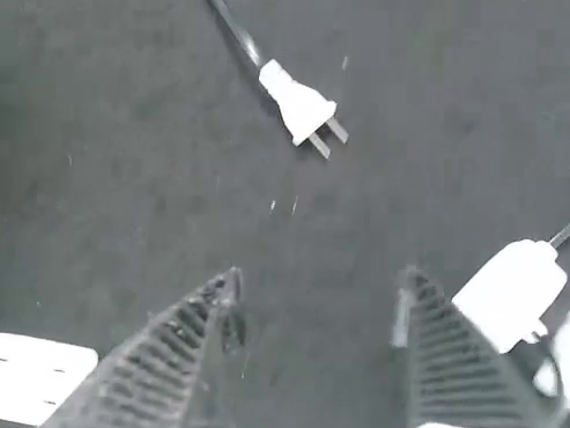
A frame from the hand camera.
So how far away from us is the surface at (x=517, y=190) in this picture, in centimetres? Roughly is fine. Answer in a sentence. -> The distance from the camera to the surface at (x=517, y=190) is 26 centimetres.
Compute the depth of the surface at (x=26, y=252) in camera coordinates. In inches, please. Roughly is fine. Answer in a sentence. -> The surface at (x=26, y=252) is at a depth of 9 inches.
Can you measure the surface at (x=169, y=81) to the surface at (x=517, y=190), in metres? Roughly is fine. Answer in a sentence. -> The segment joining the surface at (x=169, y=81) and the surface at (x=517, y=190) has a length of 0.18 metres.
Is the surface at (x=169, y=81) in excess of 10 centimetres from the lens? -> yes
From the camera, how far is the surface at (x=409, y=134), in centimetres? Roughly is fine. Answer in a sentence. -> The camera sees the surface at (x=409, y=134) at a depth of 26 centimetres.
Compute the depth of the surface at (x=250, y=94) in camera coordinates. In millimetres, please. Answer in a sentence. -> In camera coordinates, the surface at (x=250, y=94) has a depth of 256 millimetres.
